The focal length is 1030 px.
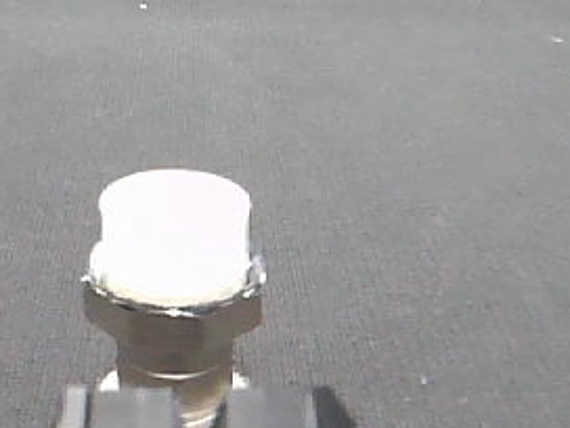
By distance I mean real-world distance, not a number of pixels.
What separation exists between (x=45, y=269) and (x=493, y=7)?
20.21 inches

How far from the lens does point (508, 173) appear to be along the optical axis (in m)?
0.54

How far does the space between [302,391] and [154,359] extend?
5.04 inches

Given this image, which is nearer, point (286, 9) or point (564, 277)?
point (564, 277)

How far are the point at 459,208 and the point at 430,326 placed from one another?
0.368 ft

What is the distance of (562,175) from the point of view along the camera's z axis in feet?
1.79

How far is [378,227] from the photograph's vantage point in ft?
1.57

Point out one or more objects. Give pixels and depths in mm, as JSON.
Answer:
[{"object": "like valve", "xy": [174, 259], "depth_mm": 229}]

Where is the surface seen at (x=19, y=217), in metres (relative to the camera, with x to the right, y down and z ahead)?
(-0.123, 0.002, 0.473)

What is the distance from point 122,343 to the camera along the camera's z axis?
0.765 feet

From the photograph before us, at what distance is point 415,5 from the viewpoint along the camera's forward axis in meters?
0.83

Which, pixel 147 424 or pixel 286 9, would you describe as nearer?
pixel 147 424

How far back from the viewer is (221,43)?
0.72 metres

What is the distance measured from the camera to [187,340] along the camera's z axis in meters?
0.23

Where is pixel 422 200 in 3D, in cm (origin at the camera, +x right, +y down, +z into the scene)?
(6.6, -0.7, 50.9)

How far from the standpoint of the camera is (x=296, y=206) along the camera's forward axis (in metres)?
0.50
